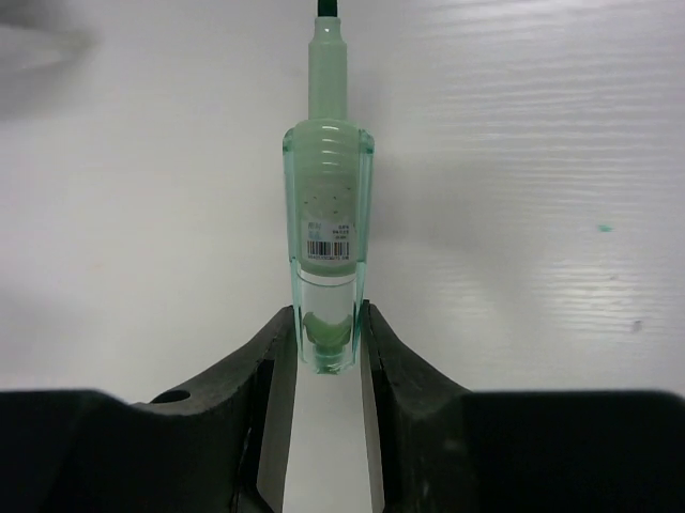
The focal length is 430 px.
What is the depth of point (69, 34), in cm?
19.5
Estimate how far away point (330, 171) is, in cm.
12.4
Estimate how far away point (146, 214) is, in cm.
22.3
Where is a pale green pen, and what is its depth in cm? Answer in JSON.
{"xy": [326, 150], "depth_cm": 12.2}
